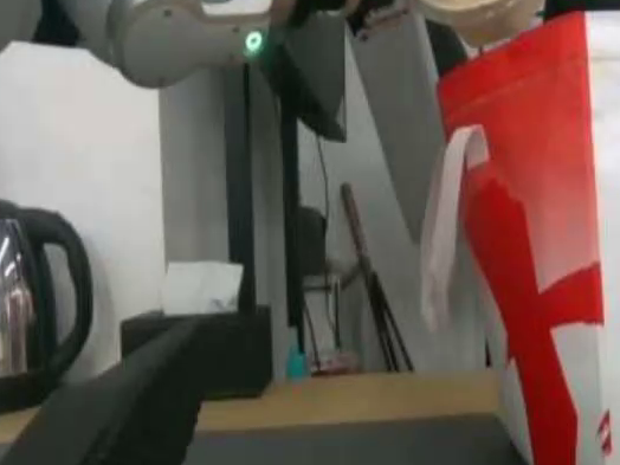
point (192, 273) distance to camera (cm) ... 91
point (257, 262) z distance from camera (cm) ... 105
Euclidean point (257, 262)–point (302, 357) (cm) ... 33
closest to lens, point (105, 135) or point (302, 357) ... point (105, 135)
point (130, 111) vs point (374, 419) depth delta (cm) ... 27
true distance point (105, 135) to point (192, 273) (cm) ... 23
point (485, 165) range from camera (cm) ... 40
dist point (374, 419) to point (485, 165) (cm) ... 37
